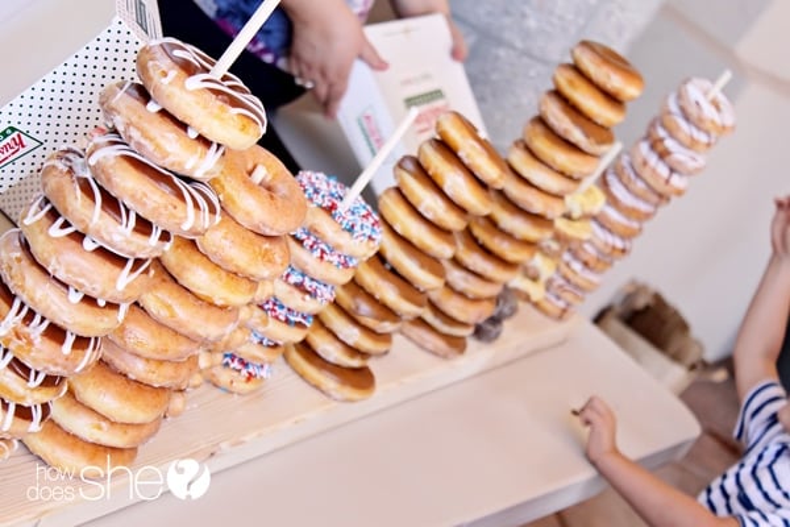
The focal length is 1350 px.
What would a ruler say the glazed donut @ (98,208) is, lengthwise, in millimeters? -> 88 mm
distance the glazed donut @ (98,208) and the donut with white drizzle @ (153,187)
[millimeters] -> 35 mm
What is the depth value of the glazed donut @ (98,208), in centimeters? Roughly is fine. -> 81 cm
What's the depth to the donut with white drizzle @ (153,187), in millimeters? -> 810 mm
